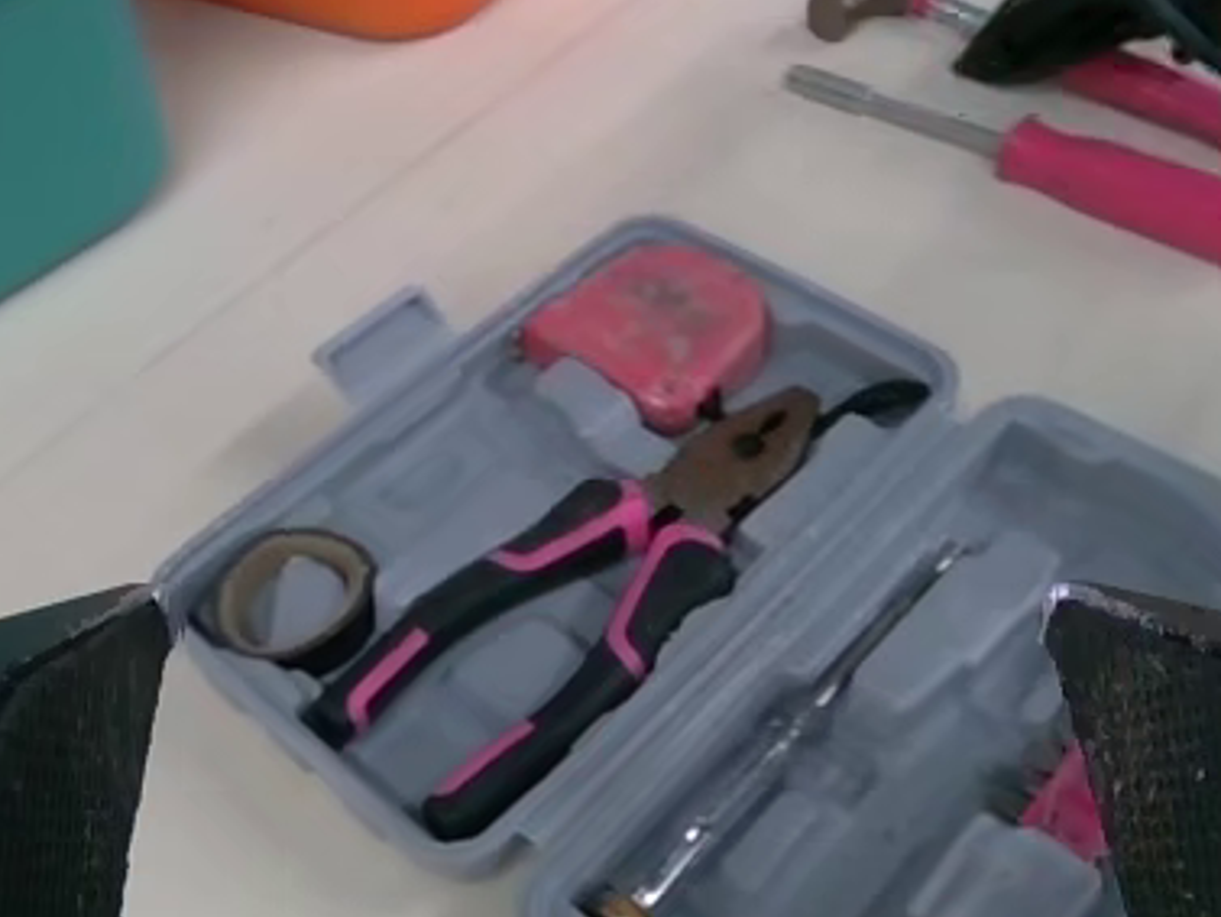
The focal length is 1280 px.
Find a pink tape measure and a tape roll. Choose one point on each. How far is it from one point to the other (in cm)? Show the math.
Pink tape measure: pixel (668, 322), depth ≈ 36.1 cm
Tape roll: pixel (257, 565), depth ≈ 33.2 cm
Difference in the image plane ≈ 13.0 cm
Depth difference = 36.1 - 33.2 = 2.9 cm
Distance = √(difference in the image plane² + depth difference²) = √(13.0² + 2.9²) = 13.3 cm
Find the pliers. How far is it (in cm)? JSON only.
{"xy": [675, 516], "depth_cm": 32.4}
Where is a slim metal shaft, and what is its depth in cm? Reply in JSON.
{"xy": [821, 85], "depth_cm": 45.7}
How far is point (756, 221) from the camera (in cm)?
42.0
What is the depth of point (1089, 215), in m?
0.407
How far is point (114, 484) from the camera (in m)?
0.372
